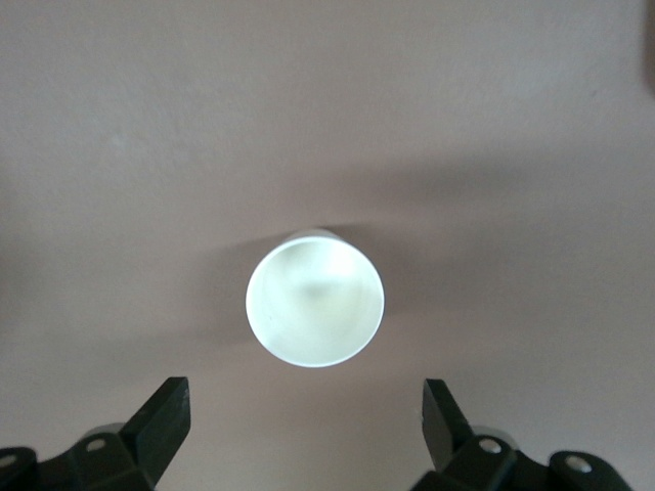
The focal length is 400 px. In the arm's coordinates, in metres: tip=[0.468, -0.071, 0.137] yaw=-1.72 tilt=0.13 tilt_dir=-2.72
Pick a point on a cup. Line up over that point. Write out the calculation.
Cup: pixel (316, 299)
Going straight down, the gripper lands at: (303, 293)
Gap right in the picture ~ 0.010 m
Gap up in the picture ~ -0.005 m
Picture right, in the arm's axes = (cos(yaw), sin(yaw)) = (cos(-1.72), sin(-1.72)) = (-0.149, -0.989)
Picture up, in the arm's axes = (-sin(yaw), cos(yaw)) = (0.989, -0.149)
Move = gap right * picture right + gap up * picture up = 0.010 * (-0.149, -0.989) + (-0.005) * (0.989, -0.149) = (-0.006, -0.009) m
New position = tip + move = (0.468, -0.071) + (-0.006, -0.009) = (0.462, -0.080) m
Length of the move = sqrt((-0.006)**2 + (-0.009)**2) = 0.011 m
Lined up before the move (within 0.02 m)? 0.011 < 0.02, so yes
